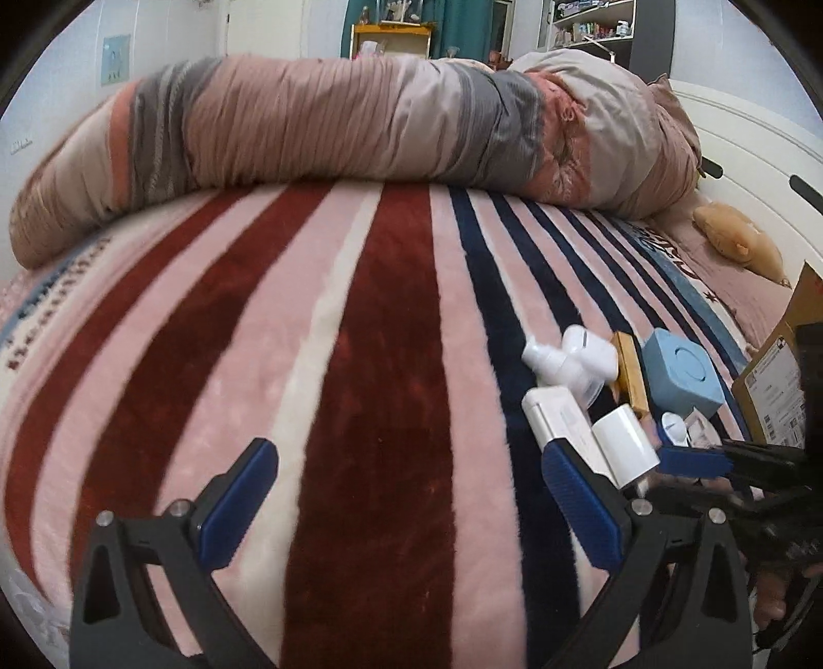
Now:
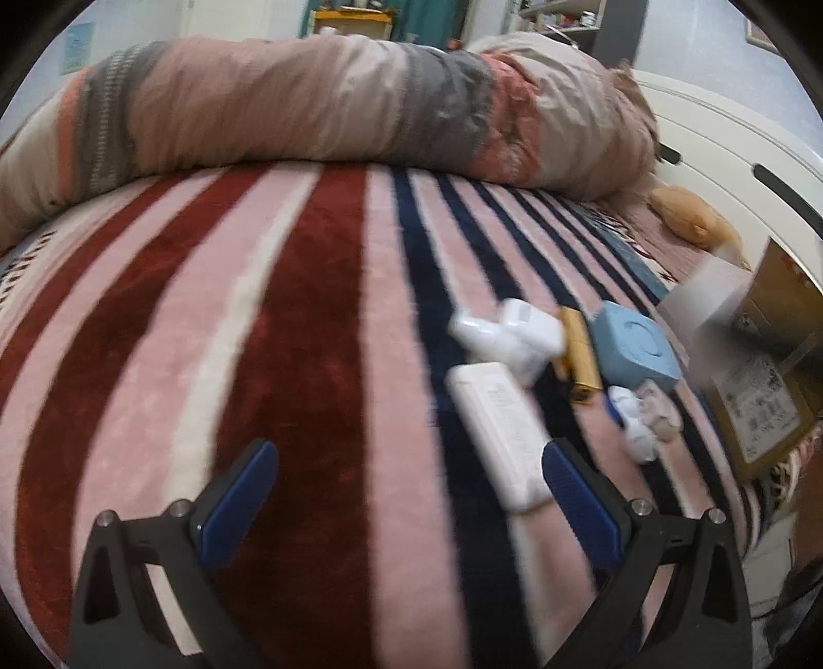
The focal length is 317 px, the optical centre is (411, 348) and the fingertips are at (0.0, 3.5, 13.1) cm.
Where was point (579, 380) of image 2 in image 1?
[630, 402]
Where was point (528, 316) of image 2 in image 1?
[587, 342]
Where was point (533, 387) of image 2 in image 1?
[591, 409]
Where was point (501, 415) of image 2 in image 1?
[569, 435]
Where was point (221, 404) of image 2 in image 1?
[313, 419]
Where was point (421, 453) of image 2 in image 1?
[495, 468]
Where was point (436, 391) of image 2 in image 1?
[508, 412]
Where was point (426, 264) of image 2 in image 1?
[491, 290]
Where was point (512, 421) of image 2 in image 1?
[576, 441]
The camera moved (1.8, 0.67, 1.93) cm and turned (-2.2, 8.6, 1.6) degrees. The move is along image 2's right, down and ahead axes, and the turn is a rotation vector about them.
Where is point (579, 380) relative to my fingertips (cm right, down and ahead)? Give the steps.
Same point in image 1: (630, 402)
Lens distortion: too large to triangulate
Estimated depth ≈ 18.6 cm
Right of the camera ≈ 11.0 cm
Down from the camera ≈ 2.1 cm
Offset = (right, down, depth) - fingertips = (11.0, 2.1, 18.6) - (0.0, 3.5, 13.1) = (11.0, -1.4, 5.5) cm
Is that point where the fingertips would close? no
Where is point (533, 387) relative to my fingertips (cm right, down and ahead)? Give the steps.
Same point in image 1: (591, 409)
Lens distortion: too large to triangulate
Estimated depth ≈ 19.4 cm
Right of the camera ≈ 7.9 cm
Down from the camera ≈ 2.5 cm
Offset = (right, down, depth) - fingertips = (7.9, 2.5, 19.4) - (0.0, 3.5, 13.1) = (7.9, -1.0, 6.3) cm
Is that point where the fingertips would close? no
